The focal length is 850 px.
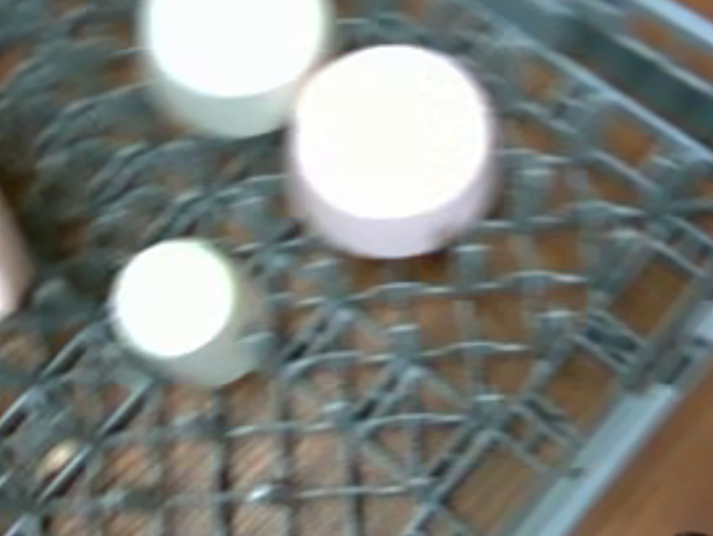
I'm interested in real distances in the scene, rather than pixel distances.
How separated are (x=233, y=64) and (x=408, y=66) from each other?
0.096 meters

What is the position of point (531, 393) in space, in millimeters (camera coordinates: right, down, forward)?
(96, 70, 490)

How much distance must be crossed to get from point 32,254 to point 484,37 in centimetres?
32.1

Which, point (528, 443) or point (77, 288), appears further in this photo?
point (77, 288)

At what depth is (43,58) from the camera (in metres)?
0.560

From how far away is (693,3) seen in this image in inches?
22.09

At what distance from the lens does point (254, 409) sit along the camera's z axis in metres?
0.496

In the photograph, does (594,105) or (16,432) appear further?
(594,105)

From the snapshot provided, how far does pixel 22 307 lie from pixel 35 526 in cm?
13.6

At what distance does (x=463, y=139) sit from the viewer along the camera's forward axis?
0.445 metres

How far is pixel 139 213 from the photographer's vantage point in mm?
534

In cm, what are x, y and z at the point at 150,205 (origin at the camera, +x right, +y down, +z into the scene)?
(-13.3, -4.0, 53.4)

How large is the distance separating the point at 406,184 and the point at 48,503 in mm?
276

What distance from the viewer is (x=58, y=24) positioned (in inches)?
22.44

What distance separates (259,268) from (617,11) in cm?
24.6

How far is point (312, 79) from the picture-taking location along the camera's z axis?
1.594 feet

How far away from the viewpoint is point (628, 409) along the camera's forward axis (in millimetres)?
427

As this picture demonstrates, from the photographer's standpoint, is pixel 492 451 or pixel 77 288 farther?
pixel 77 288

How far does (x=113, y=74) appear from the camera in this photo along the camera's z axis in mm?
566

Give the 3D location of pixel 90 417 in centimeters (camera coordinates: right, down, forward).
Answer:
(-16.2, 9.0, 49.9)

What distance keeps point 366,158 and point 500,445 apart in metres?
0.177
